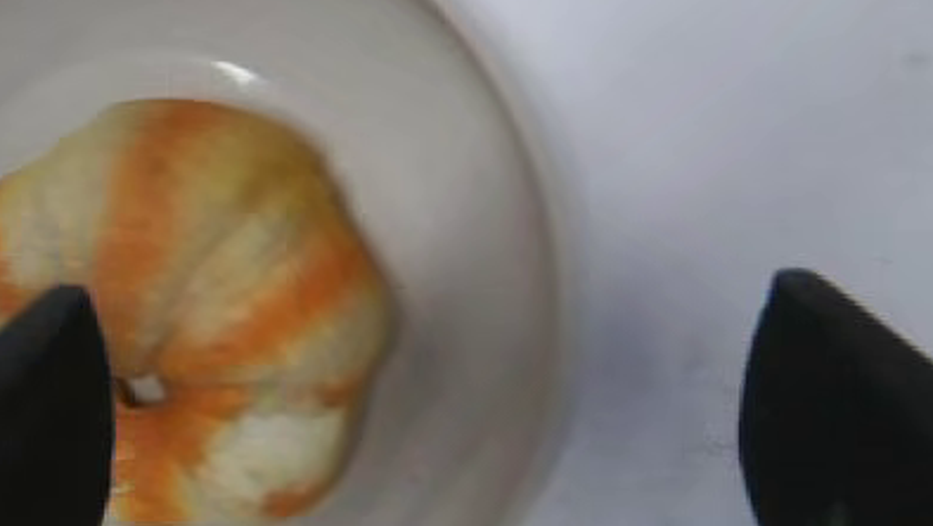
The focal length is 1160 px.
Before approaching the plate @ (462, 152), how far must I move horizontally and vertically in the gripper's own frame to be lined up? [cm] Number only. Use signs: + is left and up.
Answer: [-1.0, -4.8]
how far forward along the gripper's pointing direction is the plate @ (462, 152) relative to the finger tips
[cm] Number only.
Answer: 15.5
